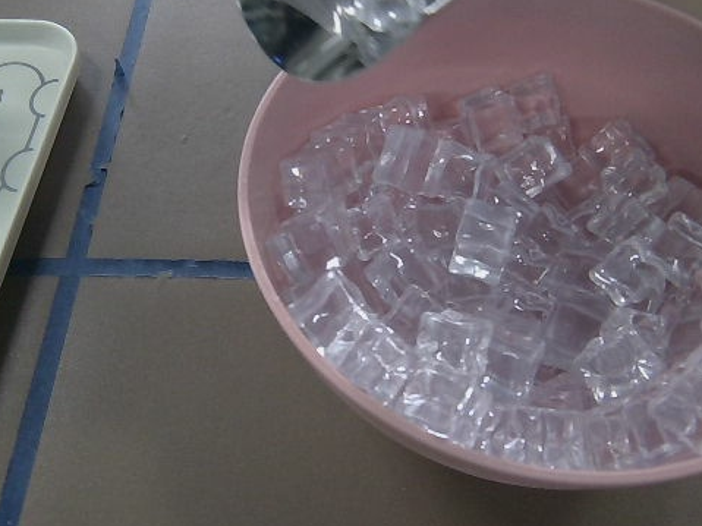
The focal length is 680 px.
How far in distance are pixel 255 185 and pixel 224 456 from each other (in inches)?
4.45

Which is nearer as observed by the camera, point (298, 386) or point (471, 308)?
point (471, 308)

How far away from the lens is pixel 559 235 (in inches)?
10.99

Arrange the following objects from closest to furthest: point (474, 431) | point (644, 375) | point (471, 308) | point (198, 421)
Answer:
point (474, 431) → point (644, 375) → point (471, 308) → point (198, 421)

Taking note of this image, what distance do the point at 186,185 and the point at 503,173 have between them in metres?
0.159

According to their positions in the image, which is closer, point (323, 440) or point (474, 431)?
point (474, 431)

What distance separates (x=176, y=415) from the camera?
284 mm

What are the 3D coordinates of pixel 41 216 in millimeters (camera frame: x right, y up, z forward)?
(-154, 23, 336)

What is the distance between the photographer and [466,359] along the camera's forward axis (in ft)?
0.720

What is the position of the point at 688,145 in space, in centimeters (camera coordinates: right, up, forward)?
(14.0, 4.9, 28.6)

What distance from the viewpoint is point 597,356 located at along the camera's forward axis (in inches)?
9.37

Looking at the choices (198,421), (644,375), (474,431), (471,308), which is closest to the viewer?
(474,431)

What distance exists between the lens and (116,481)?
0.887 ft

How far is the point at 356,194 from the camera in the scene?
0.913 ft

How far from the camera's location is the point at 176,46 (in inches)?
15.70

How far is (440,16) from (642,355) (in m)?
0.156

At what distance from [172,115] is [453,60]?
0.527 feet

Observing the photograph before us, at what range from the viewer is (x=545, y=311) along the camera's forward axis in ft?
0.857

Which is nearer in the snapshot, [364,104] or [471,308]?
[471,308]

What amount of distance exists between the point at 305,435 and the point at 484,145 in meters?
0.146

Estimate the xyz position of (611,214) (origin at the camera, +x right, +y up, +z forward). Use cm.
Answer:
(10.5, 1.9, 27.6)

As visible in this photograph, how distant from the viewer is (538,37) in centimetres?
29.0

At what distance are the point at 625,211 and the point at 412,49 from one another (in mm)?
110
